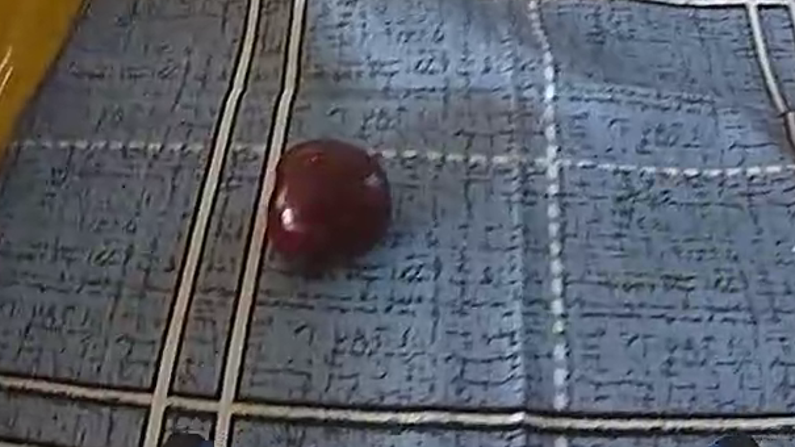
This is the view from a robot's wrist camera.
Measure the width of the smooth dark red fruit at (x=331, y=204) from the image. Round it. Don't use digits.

one inch

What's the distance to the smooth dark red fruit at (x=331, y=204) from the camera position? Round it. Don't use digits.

seven inches

